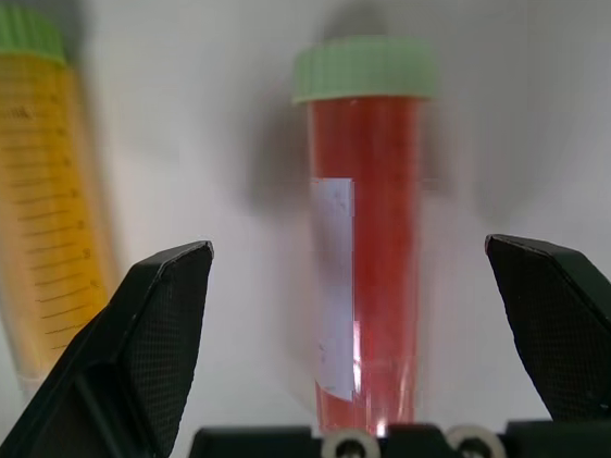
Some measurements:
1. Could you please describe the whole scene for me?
Two capped plastic tubes lie on a pale surface, seen from between the dark fingers of a gripper. One tube looks red with a white label, and the other looks yellow-orange with graduation marks. Both have green caps.
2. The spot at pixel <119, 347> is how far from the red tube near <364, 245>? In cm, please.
5.9cm.
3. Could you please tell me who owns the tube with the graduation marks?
Sorry, the photo can't show that.
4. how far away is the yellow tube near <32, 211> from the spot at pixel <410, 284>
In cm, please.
10.2cm.
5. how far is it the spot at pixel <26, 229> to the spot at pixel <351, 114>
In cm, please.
9.2cm.
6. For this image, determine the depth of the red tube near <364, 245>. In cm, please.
10.2cm.
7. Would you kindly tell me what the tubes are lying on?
The tubes are lying on a pale, whitish surface.
